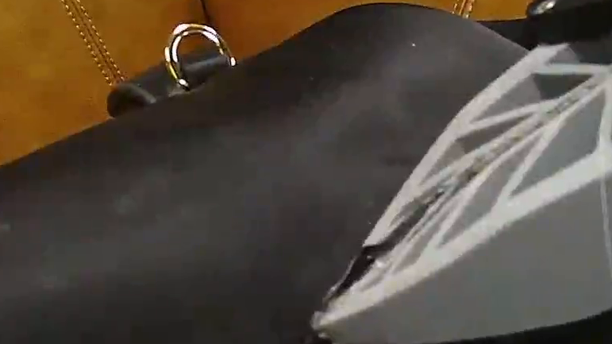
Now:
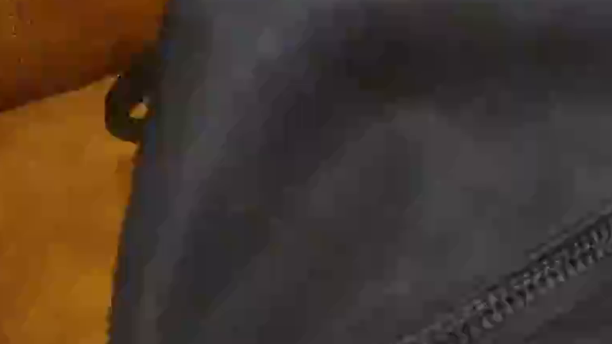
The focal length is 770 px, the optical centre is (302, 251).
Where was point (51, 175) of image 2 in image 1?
out of view
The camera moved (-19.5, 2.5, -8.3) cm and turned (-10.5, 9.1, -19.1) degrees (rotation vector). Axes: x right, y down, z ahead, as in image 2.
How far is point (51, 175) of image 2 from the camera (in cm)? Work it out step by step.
In image 1: out of view, so can't triangulate
Depth by eye ≈ 47.0 cm
